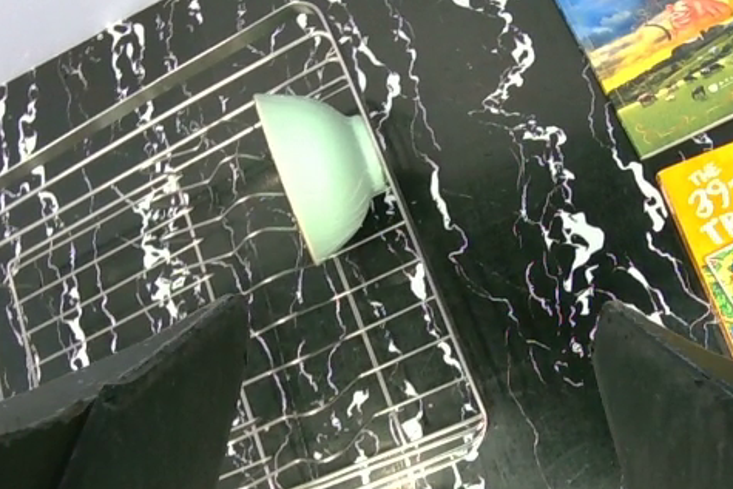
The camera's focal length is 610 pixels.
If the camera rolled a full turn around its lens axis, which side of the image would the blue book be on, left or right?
right
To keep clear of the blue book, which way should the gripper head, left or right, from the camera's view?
left
